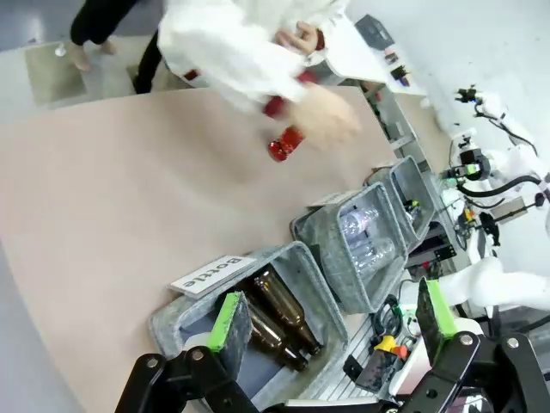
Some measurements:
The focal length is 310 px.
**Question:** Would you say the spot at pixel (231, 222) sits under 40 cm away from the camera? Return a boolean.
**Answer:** false

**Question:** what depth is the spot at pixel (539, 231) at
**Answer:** 248.5 cm

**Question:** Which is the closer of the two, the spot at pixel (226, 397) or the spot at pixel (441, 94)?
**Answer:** the spot at pixel (226, 397)

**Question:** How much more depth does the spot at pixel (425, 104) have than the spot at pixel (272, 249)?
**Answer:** 173.1 cm

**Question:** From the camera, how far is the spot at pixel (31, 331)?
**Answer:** 27.4 cm

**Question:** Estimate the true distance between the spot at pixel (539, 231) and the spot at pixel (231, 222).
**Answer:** 351.6 cm

